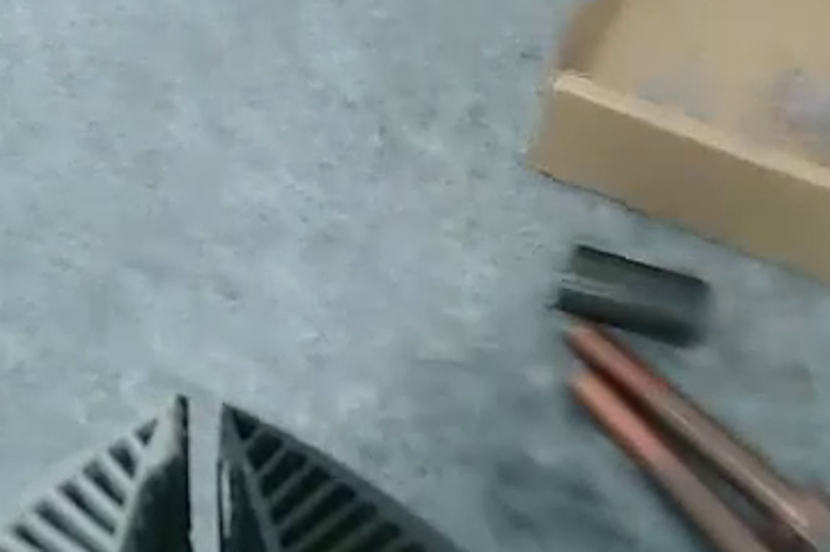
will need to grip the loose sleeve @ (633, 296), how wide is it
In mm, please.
16 millimetres.
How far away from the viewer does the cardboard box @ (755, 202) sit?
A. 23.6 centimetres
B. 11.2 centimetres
A
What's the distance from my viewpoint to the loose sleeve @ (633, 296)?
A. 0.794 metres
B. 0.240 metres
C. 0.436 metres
B
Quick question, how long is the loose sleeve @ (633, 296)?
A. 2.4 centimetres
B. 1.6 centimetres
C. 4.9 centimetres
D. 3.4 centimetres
D
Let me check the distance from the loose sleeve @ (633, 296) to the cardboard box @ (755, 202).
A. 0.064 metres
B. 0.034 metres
B
